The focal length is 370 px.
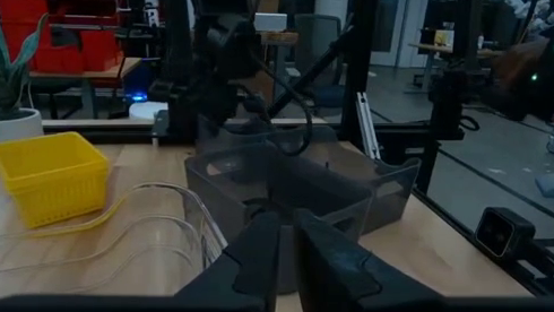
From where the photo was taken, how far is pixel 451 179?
9.851 feet

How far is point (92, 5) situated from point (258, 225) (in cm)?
435.2

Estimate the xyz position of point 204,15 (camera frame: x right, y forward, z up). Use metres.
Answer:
(-0.097, 0.484, 0.186)

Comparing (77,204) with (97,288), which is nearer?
(97,288)

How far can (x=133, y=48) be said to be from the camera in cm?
303.4

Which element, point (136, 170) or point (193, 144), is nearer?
point (136, 170)

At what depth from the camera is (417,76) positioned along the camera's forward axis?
17.009 ft

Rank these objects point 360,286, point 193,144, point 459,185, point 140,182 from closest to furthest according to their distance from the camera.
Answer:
point 360,286
point 140,182
point 193,144
point 459,185

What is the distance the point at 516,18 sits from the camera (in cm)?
473.1

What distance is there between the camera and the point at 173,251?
40.3 centimetres

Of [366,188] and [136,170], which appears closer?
[366,188]

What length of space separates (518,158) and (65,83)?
12.624 ft

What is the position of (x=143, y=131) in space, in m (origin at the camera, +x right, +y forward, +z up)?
(-0.283, 0.760, 0.051)

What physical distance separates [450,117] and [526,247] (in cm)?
50.4

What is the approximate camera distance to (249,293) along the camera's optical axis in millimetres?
59

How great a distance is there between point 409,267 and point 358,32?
1.663 ft

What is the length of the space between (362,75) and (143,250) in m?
0.575

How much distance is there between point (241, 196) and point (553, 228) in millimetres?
2607

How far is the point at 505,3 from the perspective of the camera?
474.6 centimetres

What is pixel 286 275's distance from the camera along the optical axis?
1.174ft

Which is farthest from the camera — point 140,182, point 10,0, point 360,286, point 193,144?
point 10,0

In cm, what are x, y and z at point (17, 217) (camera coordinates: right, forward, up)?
(-33.0, 44.2, -7.8)

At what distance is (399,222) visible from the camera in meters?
0.500
